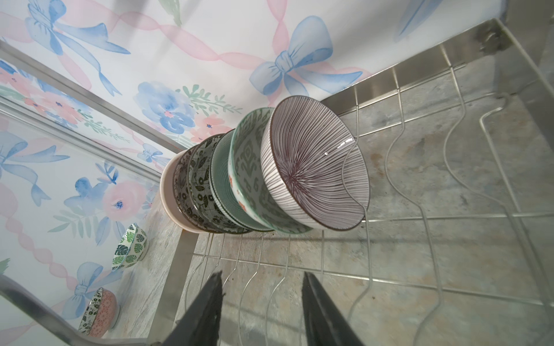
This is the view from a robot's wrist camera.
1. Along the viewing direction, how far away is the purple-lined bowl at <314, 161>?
Approximately 19.9 cm.
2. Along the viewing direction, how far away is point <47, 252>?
Approximately 55.6 cm.
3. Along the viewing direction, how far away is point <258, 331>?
Approximately 22.7 cm.
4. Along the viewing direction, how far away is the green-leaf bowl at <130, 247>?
Approximately 50.6 cm.
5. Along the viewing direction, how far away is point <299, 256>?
Approximately 23.2 cm.
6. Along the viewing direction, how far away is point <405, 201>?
Approximately 18.3 cm.
